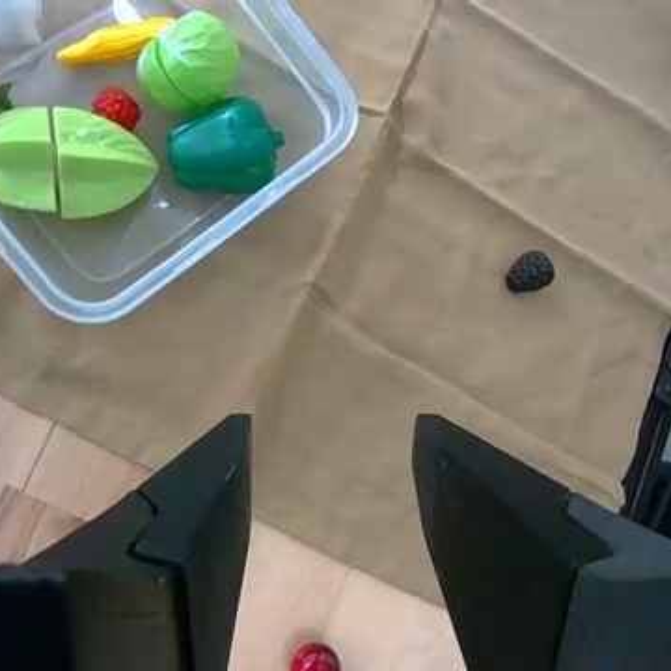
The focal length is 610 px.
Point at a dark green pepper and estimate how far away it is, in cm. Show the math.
Pixel: (224, 142)
Edges: (176, 179), (273, 129)
Apparent size = sqrt((273 - 176)^2 + (179 - 129)^2) = 109 px
Actual size ≈ 5.5 cm
Distance from the camera = focal length * actual size / apparent size = 610 * 5.5 / 109 = 30.8 cm
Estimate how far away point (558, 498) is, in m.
0.073
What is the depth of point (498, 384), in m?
0.351
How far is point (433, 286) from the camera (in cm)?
34.9
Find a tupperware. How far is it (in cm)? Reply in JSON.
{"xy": [92, 263], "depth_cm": 30.4}
